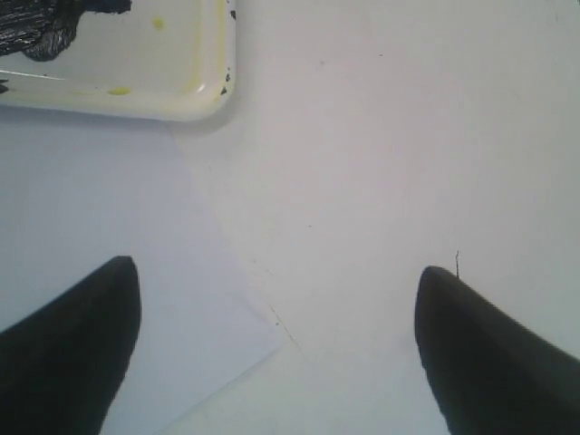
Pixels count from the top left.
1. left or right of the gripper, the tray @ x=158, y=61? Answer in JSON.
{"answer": "left"}
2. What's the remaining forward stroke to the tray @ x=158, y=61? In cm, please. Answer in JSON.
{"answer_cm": 18.1}
